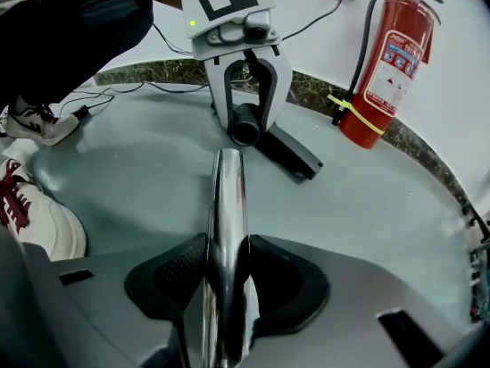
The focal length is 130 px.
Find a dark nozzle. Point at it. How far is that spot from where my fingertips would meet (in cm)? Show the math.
Where the fingertips would meet: pixel (218, 230), depth ≈ 10.7 cm
Dark nozzle: pixel (245, 131), depth ≈ 17.5 cm
Forward = object depth - fingertip depth = 17.5 - 10.7 = 6.8 cm
Right of the fingertips ≈ 3.2 cm
Down from the fingertips ≈ -10.1 cm
Straight-line distance = √(forward² + right² + down²) = √(6.8² + 3.2² + (-10.1)²) = 12.6 cm
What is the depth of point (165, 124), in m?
0.283
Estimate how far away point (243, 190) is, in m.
0.118
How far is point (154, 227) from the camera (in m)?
0.146
